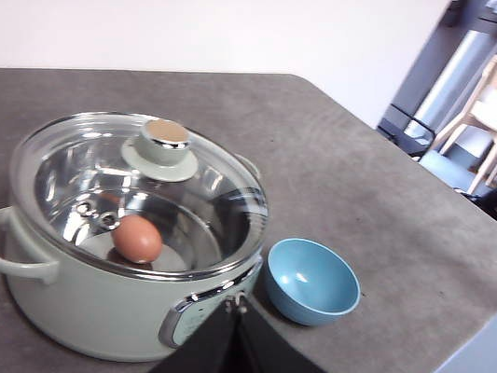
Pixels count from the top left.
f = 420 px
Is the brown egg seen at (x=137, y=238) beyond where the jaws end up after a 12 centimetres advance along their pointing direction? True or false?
true

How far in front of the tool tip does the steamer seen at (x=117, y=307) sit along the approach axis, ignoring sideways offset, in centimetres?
17.4 centimetres ahead.

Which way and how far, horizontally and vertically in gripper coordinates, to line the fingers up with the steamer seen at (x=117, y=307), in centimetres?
The gripper should go 9.2 centimetres to the left and 10.6 centimetres down.

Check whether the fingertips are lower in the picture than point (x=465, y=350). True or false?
False.

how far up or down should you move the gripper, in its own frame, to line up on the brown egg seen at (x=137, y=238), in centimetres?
It's 8.8 centimetres down.

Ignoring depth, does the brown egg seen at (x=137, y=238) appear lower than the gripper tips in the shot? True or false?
False.

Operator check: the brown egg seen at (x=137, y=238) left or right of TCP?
Left, I think.

